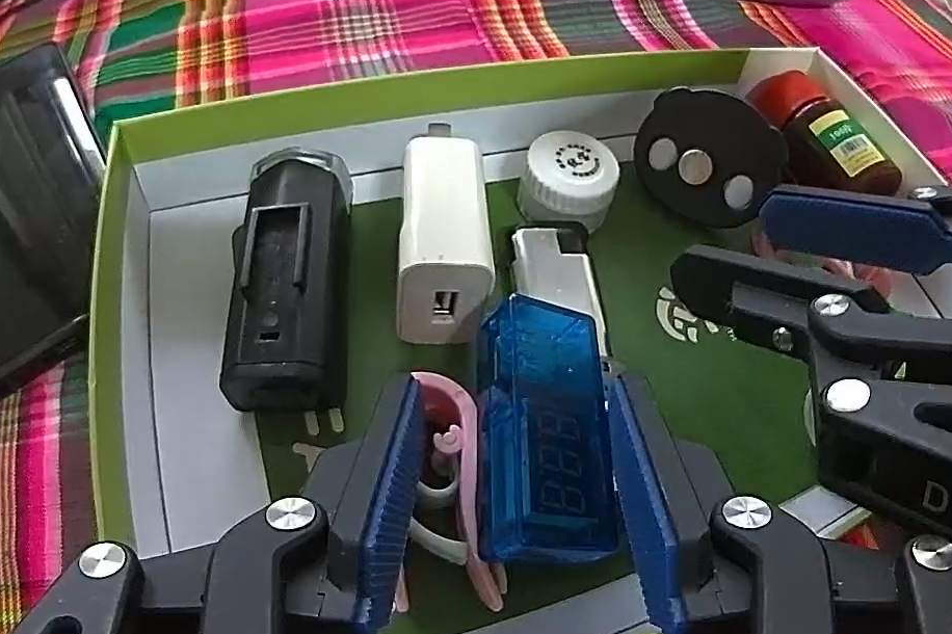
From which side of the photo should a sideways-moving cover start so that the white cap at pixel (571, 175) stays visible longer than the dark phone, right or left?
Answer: left
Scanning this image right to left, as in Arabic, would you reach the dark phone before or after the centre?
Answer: after
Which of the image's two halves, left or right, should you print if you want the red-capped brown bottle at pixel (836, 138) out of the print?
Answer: left
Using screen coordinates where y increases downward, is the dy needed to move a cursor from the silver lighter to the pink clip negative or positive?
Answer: positive
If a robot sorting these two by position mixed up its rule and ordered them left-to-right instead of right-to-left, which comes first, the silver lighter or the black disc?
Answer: the silver lighter
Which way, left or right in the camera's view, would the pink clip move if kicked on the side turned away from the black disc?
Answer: right
